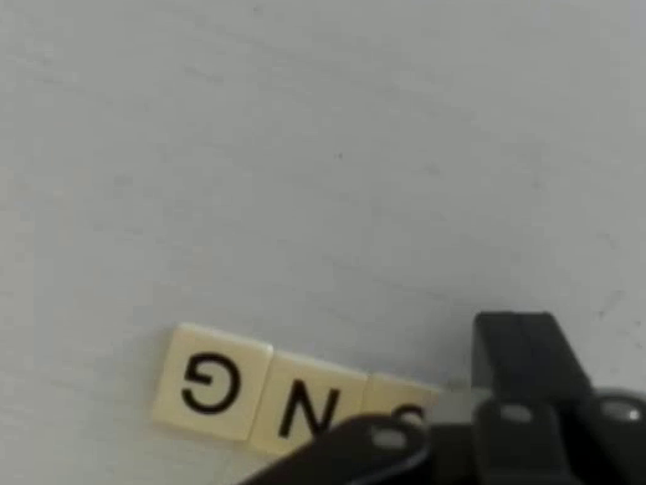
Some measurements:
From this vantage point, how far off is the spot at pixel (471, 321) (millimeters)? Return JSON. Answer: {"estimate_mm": 177}
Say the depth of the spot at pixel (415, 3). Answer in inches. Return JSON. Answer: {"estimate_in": 6.7}
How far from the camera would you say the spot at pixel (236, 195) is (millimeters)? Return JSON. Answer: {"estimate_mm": 170}
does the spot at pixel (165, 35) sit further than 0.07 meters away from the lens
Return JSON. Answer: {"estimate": true}
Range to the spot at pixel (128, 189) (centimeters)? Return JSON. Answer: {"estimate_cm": 16.8}
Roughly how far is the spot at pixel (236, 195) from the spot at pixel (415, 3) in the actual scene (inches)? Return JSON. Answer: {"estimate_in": 1.9}
